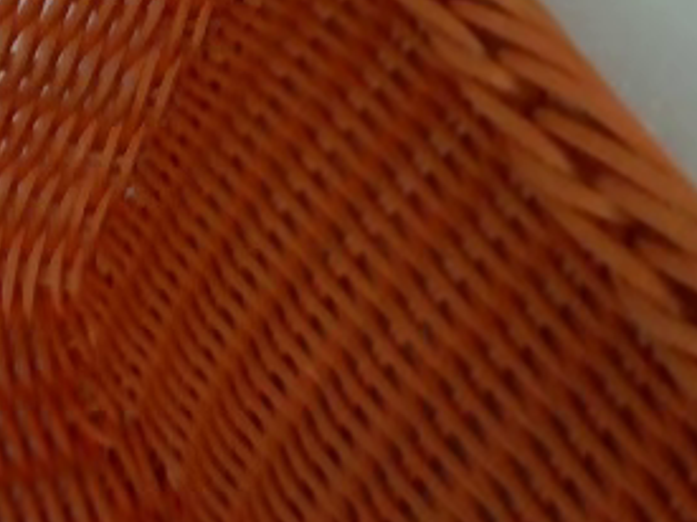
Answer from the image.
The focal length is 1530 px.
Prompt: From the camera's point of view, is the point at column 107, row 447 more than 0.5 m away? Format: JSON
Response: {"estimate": false}

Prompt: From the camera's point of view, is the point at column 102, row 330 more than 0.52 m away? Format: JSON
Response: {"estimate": false}

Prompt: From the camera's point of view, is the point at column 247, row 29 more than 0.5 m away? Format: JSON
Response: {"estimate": false}

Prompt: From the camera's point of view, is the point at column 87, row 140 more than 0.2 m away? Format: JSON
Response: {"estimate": true}

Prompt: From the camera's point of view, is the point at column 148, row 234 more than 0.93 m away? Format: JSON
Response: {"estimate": false}

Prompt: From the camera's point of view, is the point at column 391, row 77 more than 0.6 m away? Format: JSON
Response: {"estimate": false}

